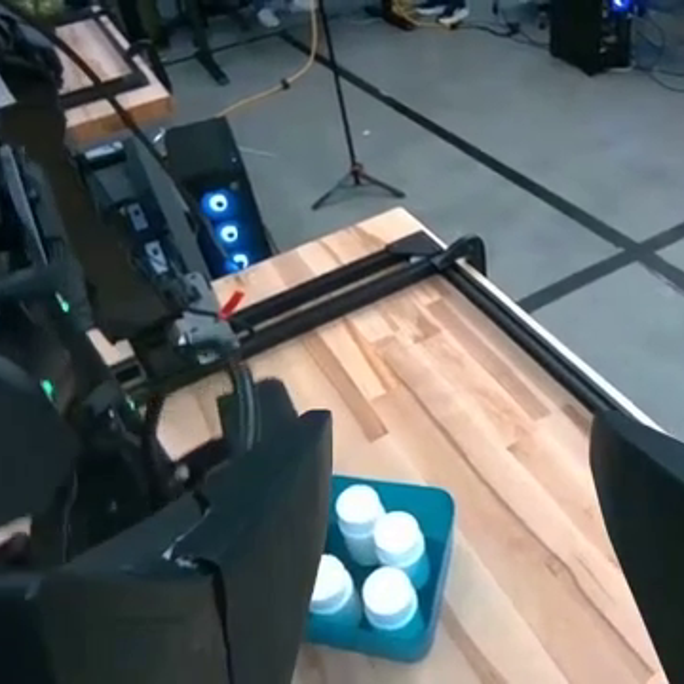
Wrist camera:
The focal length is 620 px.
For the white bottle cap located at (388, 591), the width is 1.5 inches.
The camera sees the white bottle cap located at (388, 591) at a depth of 17.7 inches.
